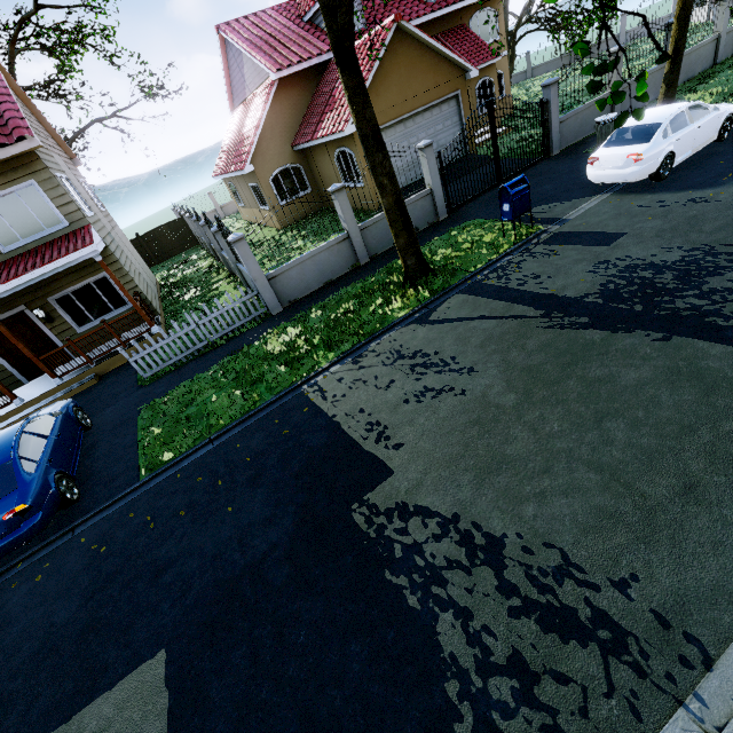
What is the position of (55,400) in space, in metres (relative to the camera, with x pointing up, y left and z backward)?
(-1.04, 9.54, -11.24)

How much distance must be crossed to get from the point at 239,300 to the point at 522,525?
9.47 meters

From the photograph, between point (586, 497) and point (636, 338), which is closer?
point (586, 497)

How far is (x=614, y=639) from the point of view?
3.18m

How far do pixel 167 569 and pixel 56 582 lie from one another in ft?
7.24

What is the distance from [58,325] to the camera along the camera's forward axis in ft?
41.1

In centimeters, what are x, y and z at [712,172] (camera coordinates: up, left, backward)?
(486, -868, -918)

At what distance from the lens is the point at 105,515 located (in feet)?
22.3

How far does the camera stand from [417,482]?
16.6 feet

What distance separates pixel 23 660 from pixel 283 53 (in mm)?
23094

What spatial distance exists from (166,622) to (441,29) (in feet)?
92.2

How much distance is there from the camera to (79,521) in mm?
6820

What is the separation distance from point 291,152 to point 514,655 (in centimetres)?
2175

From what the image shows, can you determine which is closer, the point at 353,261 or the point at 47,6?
the point at 353,261

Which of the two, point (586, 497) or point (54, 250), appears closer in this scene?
point (586, 497)

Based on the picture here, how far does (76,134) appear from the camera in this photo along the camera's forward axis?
70.8 ft

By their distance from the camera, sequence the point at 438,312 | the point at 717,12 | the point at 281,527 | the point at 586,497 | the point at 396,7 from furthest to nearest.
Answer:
1. the point at 396,7
2. the point at 717,12
3. the point at 438,312
4. the point at 281,527
5. the point at 586,497

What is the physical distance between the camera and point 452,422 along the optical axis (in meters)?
5.68

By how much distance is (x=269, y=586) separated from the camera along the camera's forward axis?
4594mm

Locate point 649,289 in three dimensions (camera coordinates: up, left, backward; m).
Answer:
(1.38, -5.06, -6.55)

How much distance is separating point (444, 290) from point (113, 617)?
857 cm

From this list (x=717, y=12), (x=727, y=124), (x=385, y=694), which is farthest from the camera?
(x=717, y=12)

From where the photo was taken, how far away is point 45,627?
5.27 metres
